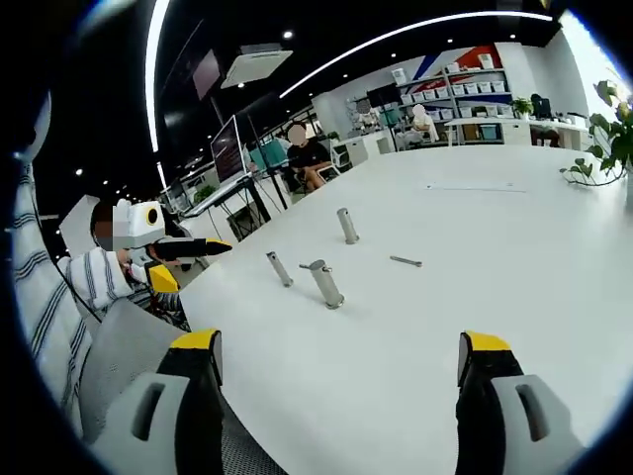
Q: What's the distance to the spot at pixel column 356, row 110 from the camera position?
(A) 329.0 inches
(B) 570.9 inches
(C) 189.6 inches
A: (C) 189.6 inches
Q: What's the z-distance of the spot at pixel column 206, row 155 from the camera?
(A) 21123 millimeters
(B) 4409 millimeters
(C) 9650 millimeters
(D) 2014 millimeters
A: (B) 4409 millimeters
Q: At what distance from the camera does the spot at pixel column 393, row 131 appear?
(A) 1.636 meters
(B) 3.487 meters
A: (B) 3.487 meters
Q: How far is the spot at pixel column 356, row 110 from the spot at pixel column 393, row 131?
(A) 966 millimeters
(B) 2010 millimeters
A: (B) 2010 millimeters
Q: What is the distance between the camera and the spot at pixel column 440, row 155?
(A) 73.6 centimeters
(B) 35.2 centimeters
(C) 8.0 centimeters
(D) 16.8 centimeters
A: (A) 73.6 centimeters
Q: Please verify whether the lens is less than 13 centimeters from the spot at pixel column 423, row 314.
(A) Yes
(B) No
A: (B) No
